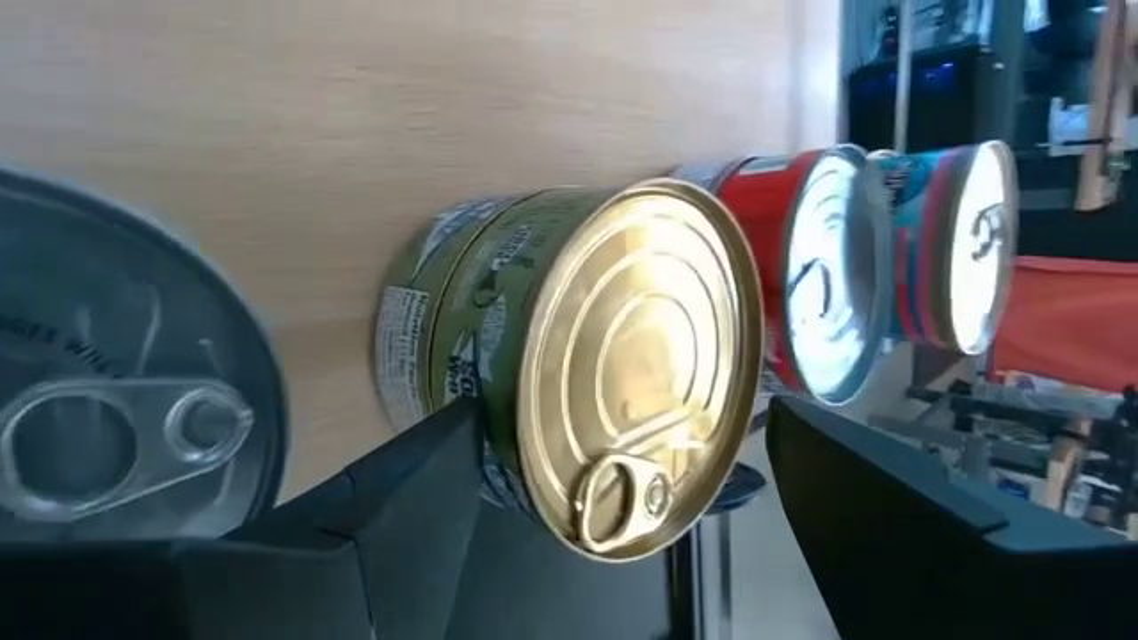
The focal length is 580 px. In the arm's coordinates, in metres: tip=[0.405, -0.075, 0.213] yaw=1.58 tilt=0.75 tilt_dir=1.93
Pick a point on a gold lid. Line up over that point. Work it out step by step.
Gold lid: at (649, 363)
Where the gripper would land: (586, 402)
Gap right in the image ≈ 0.020 m
Gap up in the image ≈ 0.006 m
Image right, in the arm's axes = (cos(yaw), sin(yaw)) = (cos(1.58), sin(1.58)) = (-0.009, 1.000)
Image up, in the arm's axes = (-sin(yaw), cos(yaw)) = (-1.000, -0.009)
Move = gap right × image right + gap up × image up = 0.020 × (-0.009, 1.000) + 0.006 × (-1.000, -0.009) = (-0.006, 0.020) m
Target = tip + move = (0.405, -0.075) + (-0.006, 0.020) = (0.399, -0.055) m
Length of the move = √((-0.006)² + 0.020²) = 0.021 m
Already lined up (within 0.02 m)? 0.021 ≥ 0.02, so no
